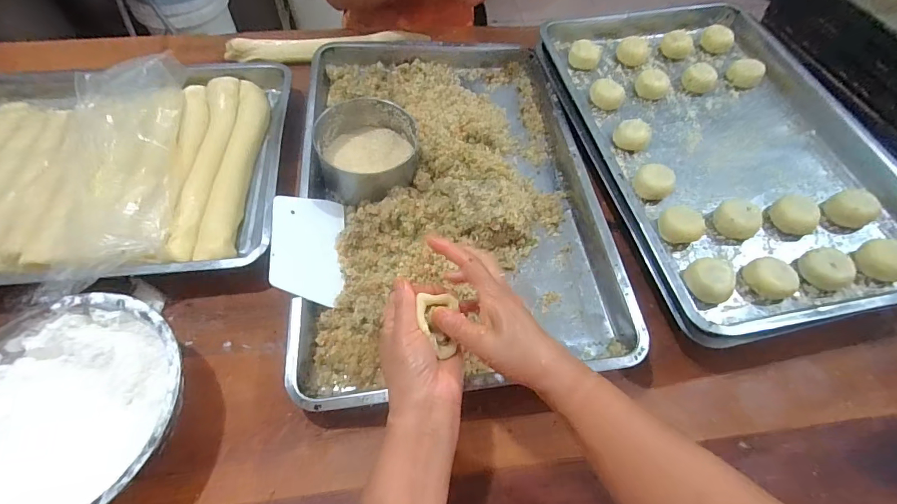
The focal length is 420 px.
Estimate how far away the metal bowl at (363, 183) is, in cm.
58.5
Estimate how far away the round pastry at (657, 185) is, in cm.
57.3
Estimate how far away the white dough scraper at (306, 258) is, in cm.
52.1
